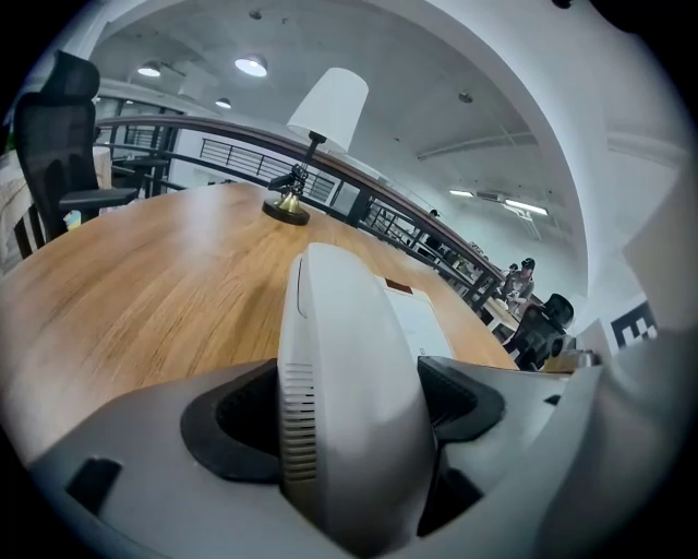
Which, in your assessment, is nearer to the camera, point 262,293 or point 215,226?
point 262,293

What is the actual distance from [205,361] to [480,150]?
203.18 inches

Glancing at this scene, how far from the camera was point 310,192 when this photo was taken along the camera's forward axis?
5978mm

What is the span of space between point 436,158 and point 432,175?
102.0 centimetres

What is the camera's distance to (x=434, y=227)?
2.807ft

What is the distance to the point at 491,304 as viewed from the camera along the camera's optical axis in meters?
1.293

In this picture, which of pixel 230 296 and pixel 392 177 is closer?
pixel 230 296

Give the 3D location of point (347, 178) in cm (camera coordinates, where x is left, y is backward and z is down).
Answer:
(1.3, -71.1, -47.5)

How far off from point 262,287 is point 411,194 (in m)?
7.373

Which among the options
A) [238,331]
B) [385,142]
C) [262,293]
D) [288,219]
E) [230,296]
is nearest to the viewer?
[238,331]

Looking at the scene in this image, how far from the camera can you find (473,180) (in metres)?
4.128

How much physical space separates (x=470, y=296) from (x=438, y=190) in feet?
20.863

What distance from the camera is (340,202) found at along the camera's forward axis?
6.787 metres

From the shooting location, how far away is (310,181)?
229.38 inches

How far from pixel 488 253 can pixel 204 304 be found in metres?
6.582

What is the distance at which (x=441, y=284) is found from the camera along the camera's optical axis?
64.4cm

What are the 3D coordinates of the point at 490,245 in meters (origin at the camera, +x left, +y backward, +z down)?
(-4.734, -4.542, -1.138)

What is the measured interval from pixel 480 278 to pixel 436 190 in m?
6.256

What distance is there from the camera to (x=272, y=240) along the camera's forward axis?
0.877ft

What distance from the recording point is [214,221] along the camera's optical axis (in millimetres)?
228

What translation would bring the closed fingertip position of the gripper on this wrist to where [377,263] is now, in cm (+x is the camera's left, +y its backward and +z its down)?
(-6.6, -32.6, -9.4)

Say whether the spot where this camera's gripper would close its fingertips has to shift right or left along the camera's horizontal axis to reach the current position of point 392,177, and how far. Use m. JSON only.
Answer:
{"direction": "right", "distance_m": 1.656}

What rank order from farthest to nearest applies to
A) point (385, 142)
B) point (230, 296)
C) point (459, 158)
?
point (385, 142) > point (459, 158) > point (230, 296)

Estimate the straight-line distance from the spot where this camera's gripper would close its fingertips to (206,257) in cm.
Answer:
20.2

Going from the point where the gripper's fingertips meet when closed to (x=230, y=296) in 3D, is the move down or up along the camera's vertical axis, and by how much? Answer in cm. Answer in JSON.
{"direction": "up", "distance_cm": 3.6}

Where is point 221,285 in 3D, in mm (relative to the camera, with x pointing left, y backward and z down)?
(130, -143, 7)

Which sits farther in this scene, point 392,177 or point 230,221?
point 392,177
